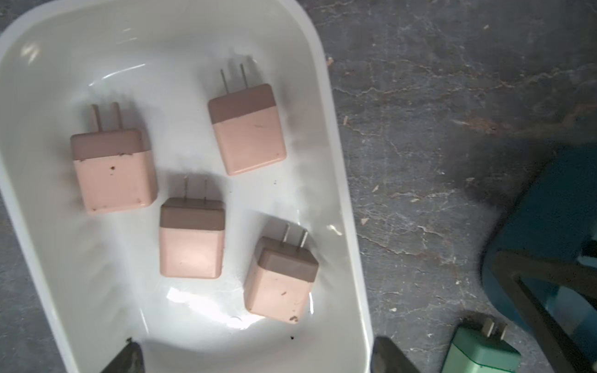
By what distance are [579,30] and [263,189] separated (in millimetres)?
263

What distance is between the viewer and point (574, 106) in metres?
0.277

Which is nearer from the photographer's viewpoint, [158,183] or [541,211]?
[158,183]

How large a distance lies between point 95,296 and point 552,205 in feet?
1.025

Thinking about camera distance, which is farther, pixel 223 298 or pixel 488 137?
pixel 488 137

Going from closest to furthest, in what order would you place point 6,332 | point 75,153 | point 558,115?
point 75,153, point 6,332, point 558,115

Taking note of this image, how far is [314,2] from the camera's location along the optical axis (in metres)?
0.216

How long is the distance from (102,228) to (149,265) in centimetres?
4.0

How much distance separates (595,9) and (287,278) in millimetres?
297

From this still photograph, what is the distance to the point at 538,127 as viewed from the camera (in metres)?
0.272

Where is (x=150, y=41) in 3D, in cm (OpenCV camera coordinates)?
(-9.0, -8.1, 17.6)

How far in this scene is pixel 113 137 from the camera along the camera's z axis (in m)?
0.167

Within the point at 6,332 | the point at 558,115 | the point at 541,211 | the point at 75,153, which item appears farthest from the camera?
the point at 558,115

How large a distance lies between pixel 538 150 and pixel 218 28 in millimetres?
258

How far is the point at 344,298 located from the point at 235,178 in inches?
4.01

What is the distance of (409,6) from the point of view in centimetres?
23.3

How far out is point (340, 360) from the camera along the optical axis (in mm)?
200

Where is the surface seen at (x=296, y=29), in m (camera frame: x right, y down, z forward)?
(-0.002, -0.071, 0.154)

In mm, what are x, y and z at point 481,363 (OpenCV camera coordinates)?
(136, 126, 256)

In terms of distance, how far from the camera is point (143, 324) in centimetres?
20.8

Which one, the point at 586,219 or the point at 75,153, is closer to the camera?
the point at 75,153

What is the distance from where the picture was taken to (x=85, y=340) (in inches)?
6.02

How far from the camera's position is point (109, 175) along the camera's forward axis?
0.167m
